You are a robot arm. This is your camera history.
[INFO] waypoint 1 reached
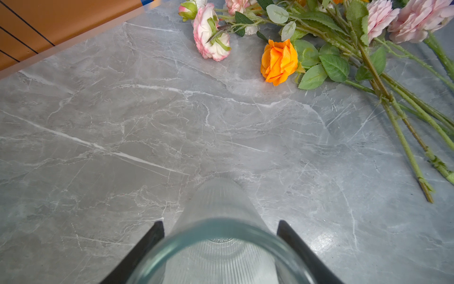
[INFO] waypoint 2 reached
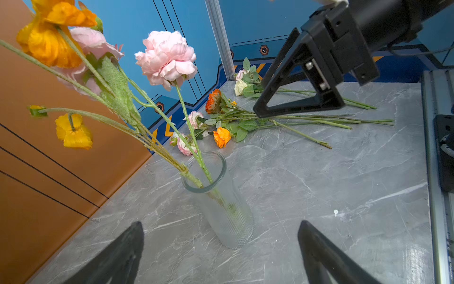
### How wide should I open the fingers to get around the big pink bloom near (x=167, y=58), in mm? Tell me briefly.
Something like 67 mm.

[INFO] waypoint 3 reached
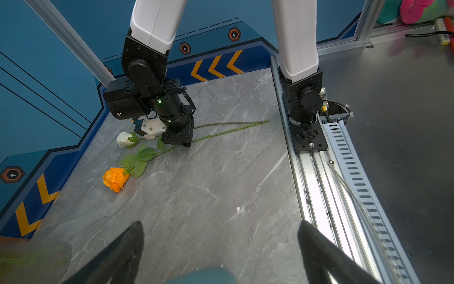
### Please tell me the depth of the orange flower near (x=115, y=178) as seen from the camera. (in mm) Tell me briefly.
About 441 mm.

